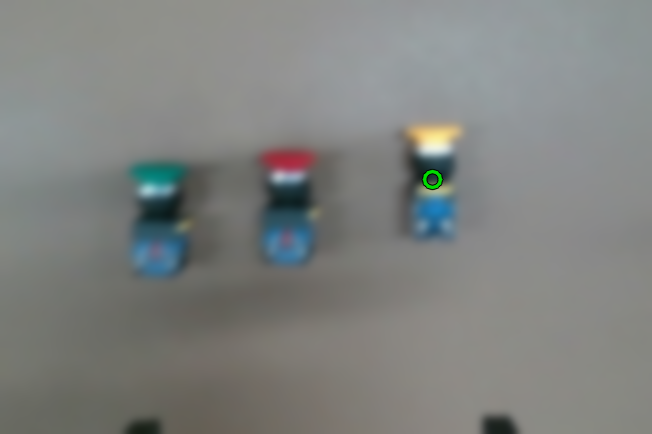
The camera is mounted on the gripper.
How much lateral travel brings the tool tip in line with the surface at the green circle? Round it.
right 7 cm
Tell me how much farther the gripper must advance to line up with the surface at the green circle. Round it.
about 23 cm
